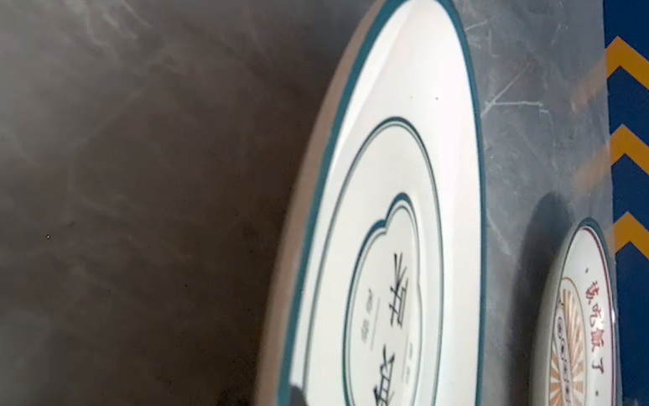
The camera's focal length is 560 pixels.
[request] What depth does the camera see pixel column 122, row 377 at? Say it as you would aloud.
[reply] Eleven centimetres
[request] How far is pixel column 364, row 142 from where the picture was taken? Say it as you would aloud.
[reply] Fourteen centimetres
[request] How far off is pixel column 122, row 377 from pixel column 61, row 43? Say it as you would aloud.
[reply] Six centimetres
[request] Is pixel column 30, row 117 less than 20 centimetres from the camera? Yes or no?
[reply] Yes
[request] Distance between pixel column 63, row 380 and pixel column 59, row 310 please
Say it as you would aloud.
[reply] One centimetre
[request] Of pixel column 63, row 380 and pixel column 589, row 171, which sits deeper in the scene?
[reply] Pixel column 589, row 171
